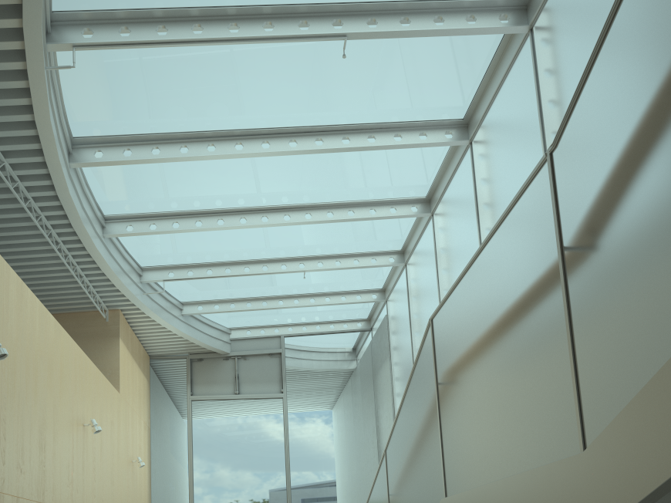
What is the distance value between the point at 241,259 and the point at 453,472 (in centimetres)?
810

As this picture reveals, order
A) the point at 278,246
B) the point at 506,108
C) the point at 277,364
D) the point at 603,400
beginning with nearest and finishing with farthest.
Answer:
the point at 603,400, the point at 506,108, the point at 278,246, the point at 277,364

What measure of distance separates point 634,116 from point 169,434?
40.9 feet

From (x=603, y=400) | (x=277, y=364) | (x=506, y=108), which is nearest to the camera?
(x=603, y=400)

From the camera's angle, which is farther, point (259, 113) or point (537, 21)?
point (259, 113)

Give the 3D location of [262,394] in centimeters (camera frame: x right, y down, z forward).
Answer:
(-153, 289, 1349)

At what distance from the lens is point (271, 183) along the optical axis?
8.97 metres

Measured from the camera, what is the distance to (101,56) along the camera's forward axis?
21.7 ft

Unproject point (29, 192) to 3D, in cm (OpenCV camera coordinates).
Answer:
(-328, -60, 748)

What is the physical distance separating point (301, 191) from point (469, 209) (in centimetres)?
229

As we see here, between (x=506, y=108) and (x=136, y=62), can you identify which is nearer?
(x=136, y=62)

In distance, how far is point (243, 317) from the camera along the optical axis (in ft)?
44.3

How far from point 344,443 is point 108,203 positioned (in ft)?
22.9

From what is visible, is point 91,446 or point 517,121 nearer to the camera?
point 517,121

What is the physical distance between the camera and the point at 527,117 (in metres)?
6.67

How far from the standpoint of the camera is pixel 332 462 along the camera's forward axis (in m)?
13.0

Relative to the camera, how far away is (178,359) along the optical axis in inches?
538

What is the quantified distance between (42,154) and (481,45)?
4.39 m

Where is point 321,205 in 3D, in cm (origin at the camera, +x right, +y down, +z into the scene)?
(-20, -59, 961)

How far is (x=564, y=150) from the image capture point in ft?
7.38

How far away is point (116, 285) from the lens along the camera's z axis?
986 centimetres

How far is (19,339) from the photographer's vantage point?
6099 millimetres

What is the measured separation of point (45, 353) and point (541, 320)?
5893 millimetres
